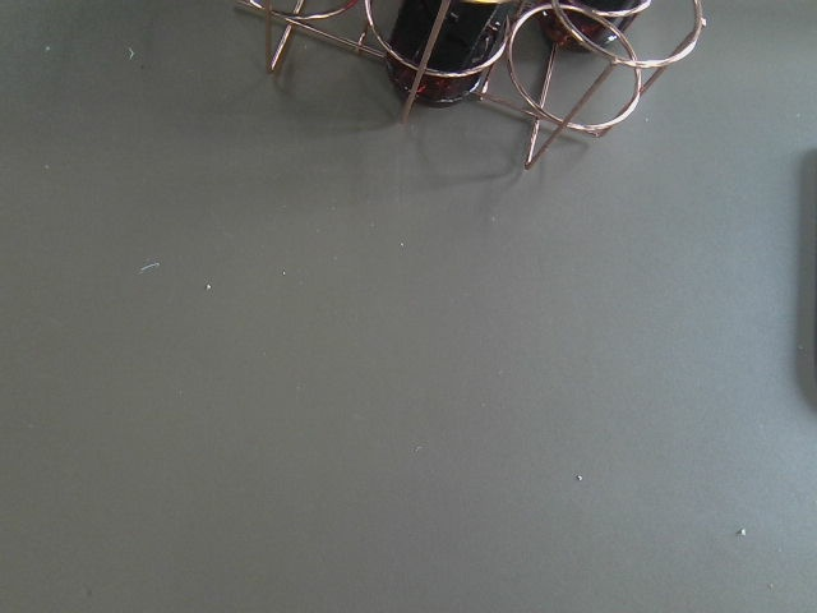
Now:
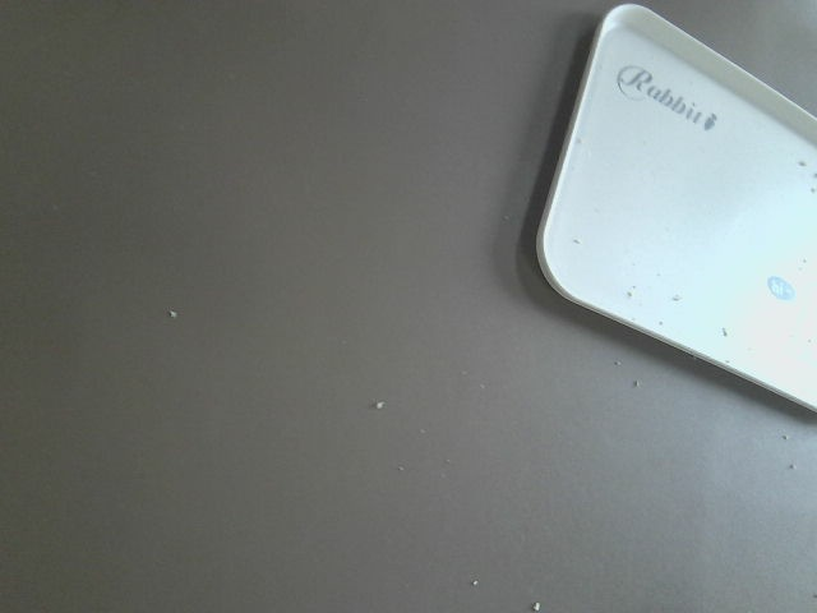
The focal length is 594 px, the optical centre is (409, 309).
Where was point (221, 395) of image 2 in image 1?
[636, 545]
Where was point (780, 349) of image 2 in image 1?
out of view
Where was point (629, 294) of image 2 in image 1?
out of view
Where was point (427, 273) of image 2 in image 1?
[759, 417]
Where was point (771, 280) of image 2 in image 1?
out of view
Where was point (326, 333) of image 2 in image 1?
[697, 482]
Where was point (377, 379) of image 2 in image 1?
[742, 514]
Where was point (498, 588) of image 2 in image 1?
out of view
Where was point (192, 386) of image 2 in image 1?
[615, 541]
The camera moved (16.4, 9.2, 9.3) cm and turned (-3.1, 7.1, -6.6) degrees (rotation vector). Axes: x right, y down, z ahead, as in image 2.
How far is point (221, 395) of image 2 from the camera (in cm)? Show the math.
In image 1: (636, 545)
Lens distortion: small
Without the rotation = (636, 545) rotated by (3.1, -7.1, 6.6) degrees = (527, 520)
Parallax in x = 527 - 221 = 306 px
Pixels from centre = 527 - 409 = 118 px
Depth = (focal length · move right - pixels from centre · move ahead) / parallax = (594 · 16.4 - 118 · 9.3) / 306 = (9741.6 - 1097.4) / 306 = 8644.2 / 306 = 28.2 cm
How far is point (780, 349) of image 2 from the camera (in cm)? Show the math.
In image 1: out of view, so can't triangulate
Estimated depth ≈ 41.1 cm
